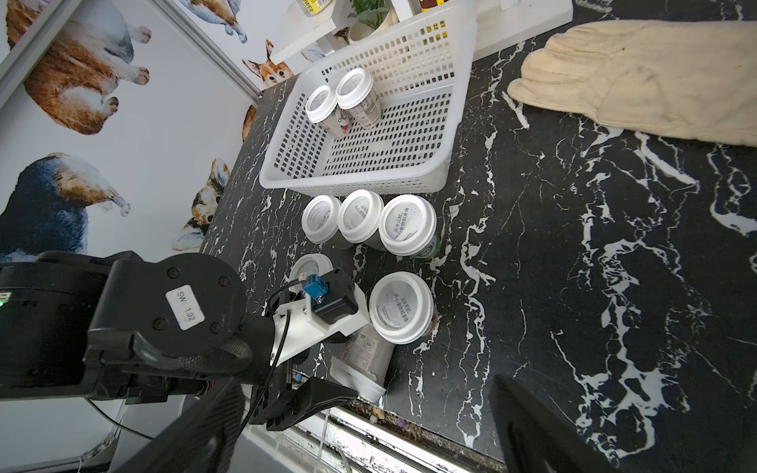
Q1. How far does the yogurt cup @ [361, 207] lie from the point of view of this shot (centimetres)?
A1. 36 cm

Q2. How should I move, left or right, to get my gripper in line with the yogurt cup @ [361, 207]?
A2. left

Q3. Does the basket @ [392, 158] lie left or right of the jaws?
A3. right

Q4. What is the remaining forward travel for the fingers to reach the basket (centimetres)?
A4. 40 cm

